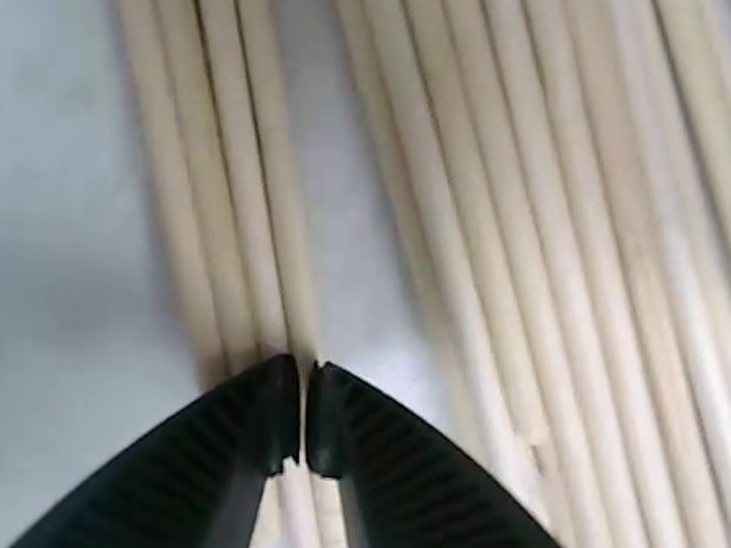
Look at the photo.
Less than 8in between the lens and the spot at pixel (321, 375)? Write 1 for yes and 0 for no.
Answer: 1
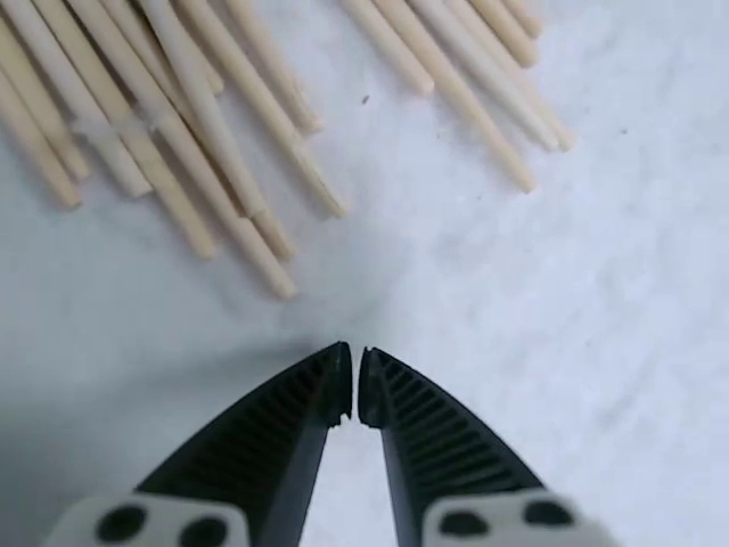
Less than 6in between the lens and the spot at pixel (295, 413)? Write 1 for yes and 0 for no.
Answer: 1
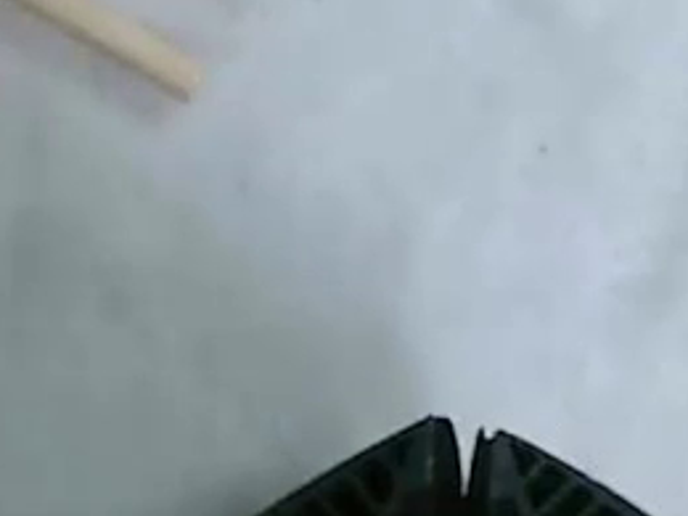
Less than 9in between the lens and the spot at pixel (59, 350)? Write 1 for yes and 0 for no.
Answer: 1
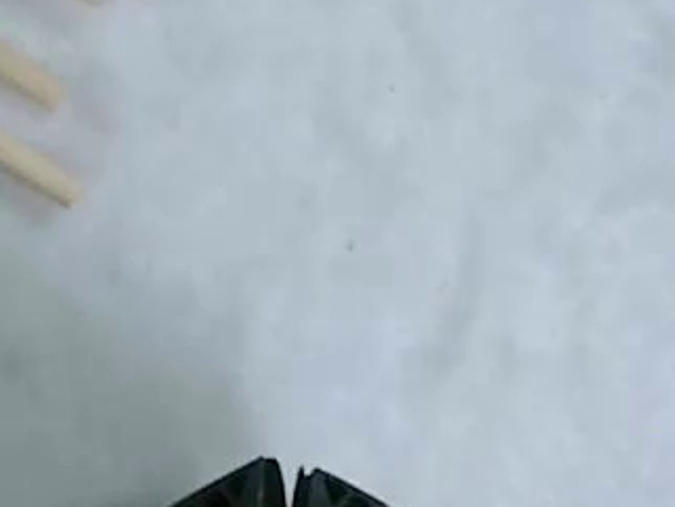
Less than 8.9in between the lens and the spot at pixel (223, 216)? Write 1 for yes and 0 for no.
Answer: 1
